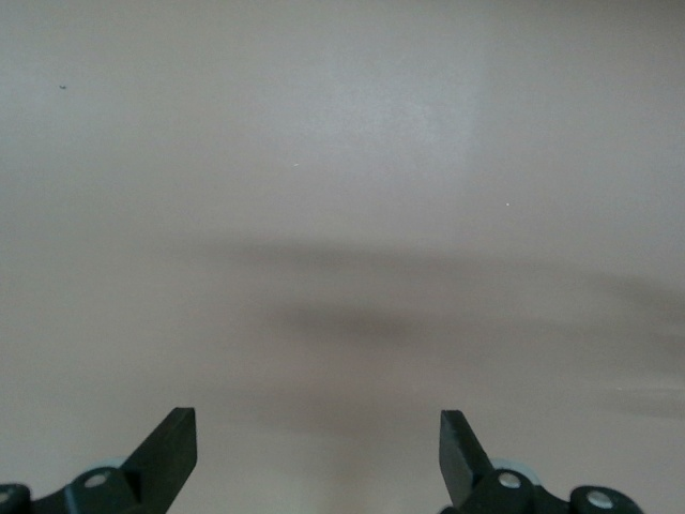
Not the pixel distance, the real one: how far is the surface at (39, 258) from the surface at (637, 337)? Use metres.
0.825 m
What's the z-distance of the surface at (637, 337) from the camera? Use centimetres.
55.5 cm
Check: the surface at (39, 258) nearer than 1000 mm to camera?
yep
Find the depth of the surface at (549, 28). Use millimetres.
474 mm
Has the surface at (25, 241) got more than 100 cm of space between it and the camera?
nope
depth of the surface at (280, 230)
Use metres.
0.544 m
